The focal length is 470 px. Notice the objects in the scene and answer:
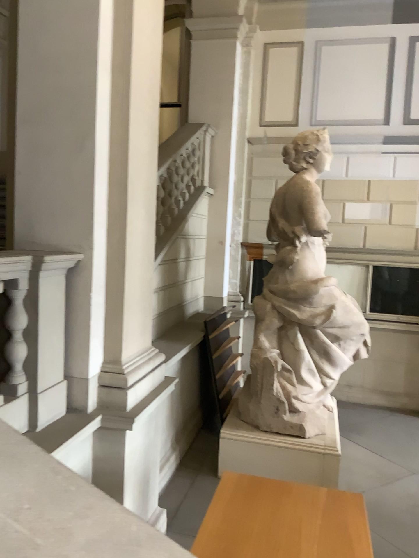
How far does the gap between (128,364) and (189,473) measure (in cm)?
222

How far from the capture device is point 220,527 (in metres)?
2.23

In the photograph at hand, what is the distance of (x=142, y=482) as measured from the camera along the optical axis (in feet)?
11.7

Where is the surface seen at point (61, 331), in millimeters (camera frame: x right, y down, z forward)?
(-908, 360, 2863)

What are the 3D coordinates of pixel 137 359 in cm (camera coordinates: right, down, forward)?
(-52, 63, 339)

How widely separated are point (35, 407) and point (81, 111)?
1.80m

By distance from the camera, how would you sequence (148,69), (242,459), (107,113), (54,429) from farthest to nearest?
(242,459)
(148,69)
(107,113)
(54,429)

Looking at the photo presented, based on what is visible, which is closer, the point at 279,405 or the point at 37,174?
the point at 37,174

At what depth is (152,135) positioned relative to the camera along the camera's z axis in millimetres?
3146

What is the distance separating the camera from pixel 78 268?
9.65 ft

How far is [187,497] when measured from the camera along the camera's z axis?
4316mm

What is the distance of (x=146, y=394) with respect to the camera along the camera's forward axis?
338 centimetres

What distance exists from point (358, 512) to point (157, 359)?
2.01 meters

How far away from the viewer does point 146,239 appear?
10.4 feet

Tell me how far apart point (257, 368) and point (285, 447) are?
0.81 m

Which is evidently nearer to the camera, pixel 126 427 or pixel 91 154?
pixel 91 154

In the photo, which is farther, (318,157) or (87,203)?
(318,157)

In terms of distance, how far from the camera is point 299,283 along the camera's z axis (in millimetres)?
4793

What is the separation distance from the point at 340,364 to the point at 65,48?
12.6 feet

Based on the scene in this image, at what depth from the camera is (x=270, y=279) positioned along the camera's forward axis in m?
4.95

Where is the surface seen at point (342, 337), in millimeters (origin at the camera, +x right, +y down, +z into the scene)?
(1386, 673, 4812)

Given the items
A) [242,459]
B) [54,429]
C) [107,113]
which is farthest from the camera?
[242,459]

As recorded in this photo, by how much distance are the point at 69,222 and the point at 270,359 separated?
8.80 ft
